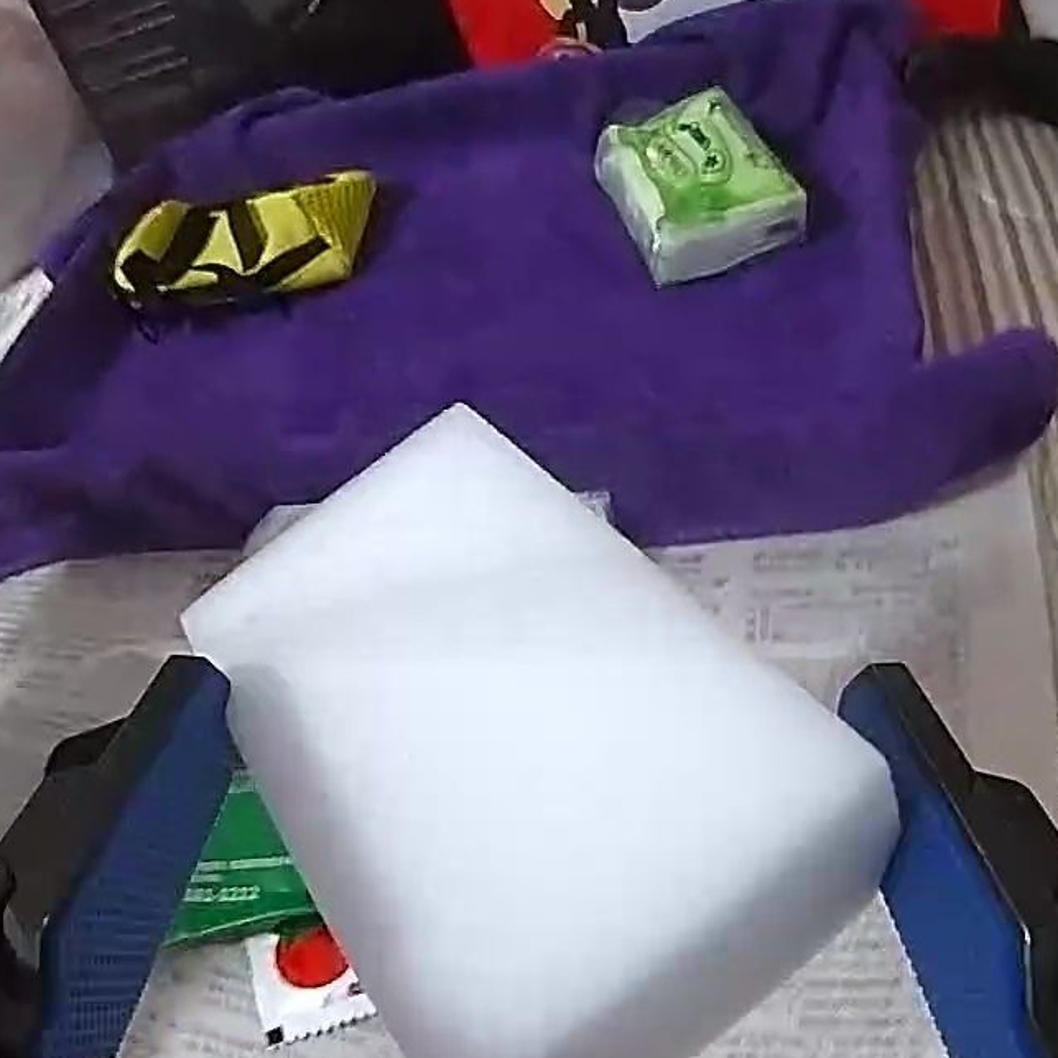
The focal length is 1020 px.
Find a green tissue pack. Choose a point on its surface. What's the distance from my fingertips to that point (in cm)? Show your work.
Where the fingertips would meet: pixel (543, 691), depth ≈ 12.9 cm
Green tissue pack: pixel (695, 180), depth ≈ 32.0 cm
Forward = object depth - fingertip depth = 32.0 - 12.9 = 19.1 cm
Right of the fingertips ≈ 5.1 cm
Down from the fingertips ≈ -11.2 cm
Distance = √(forward² + right² + down²) = √(19.1² + 5.1² + (-11.2)²) = 22.7 cm
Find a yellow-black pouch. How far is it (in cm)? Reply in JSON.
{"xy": [265, 247], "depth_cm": 38.8}
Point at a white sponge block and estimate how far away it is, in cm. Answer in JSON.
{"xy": [566, 826], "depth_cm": 9.1}
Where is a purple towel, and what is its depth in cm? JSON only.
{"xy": [502, 232], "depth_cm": 37.3}
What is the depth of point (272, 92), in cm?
45.2
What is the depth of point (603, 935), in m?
0.084
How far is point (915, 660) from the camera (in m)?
0.215
